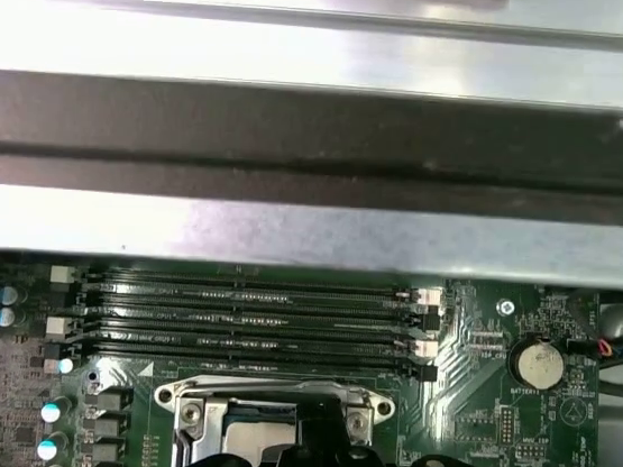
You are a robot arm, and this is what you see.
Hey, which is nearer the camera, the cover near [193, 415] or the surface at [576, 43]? the cover near [193, 415]
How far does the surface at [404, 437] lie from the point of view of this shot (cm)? 19.0 centimetres
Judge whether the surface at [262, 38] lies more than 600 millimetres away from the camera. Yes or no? no
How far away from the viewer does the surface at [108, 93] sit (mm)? 45 millimetres
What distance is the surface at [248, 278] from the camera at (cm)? 19.1 centimetres
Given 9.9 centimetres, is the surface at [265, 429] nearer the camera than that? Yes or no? no
